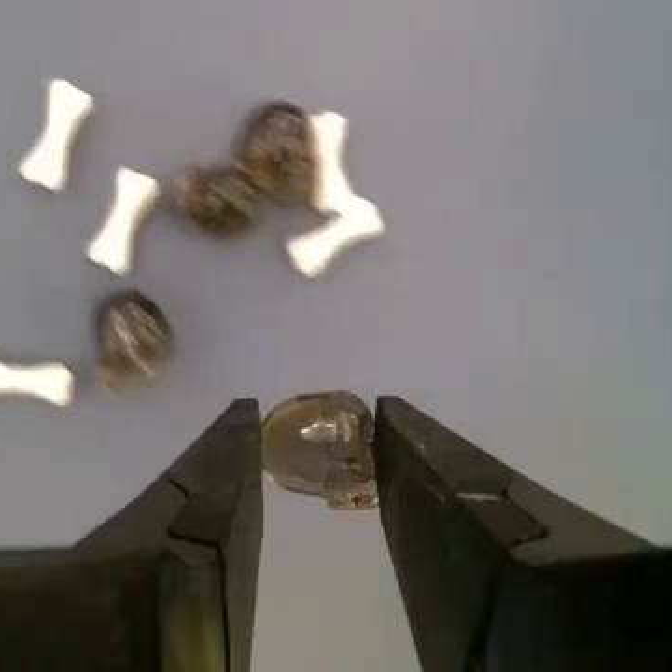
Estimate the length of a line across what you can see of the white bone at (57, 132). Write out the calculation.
Actual size ≈ 2.4 cm
Edge pixels: (39, 183), (75, 87)
Size in the image = √((75 − 39)² + (183 − 87)²) = 103 px
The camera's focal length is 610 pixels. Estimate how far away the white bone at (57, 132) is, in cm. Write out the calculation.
Depth = focal length × actual size ÷ size in the image = 610 × 2.4 ÷ 103 = 14.2 cm
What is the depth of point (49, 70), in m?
0.145
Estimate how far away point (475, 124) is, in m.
0.162
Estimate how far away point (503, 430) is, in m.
0.175
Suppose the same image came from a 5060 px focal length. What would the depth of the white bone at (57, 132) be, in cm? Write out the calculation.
Depth = focal length × actual size ÷ size in the image = 5060 × 2.4 ÷ 103 = 117.9 cm
